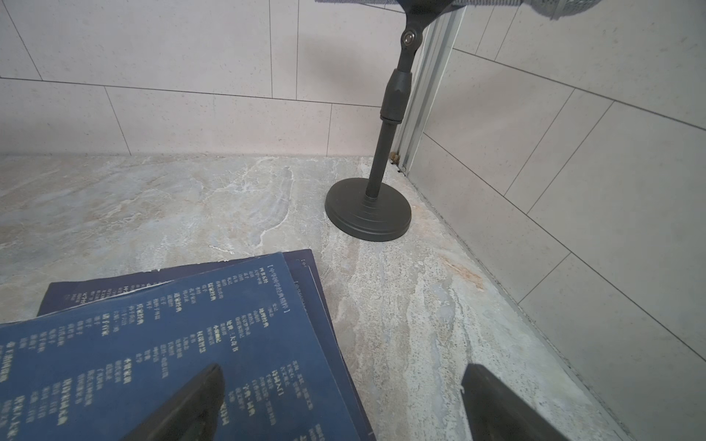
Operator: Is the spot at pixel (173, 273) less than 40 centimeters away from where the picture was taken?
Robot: yes
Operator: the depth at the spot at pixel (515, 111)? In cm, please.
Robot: 27.7 centimeters
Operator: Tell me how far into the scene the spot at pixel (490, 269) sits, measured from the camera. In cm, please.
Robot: 31.9 centimeters
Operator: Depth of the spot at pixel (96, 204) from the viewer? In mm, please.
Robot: 278 millimeters
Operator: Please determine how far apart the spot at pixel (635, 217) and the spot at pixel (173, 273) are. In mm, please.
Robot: 373 millimeters
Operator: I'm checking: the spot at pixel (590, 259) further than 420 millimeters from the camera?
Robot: no
